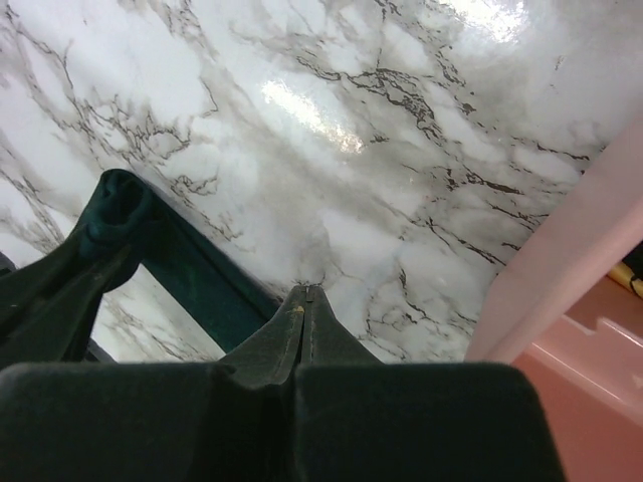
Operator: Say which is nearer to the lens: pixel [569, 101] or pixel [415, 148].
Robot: pixel [569, 101]
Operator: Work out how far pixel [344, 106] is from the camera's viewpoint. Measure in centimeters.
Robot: 16.5
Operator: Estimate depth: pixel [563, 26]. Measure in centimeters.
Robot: 12.4
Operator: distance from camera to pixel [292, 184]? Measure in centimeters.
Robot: 18.9
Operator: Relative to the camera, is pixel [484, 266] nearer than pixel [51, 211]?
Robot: yes
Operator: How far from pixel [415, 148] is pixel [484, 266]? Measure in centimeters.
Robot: 5.7
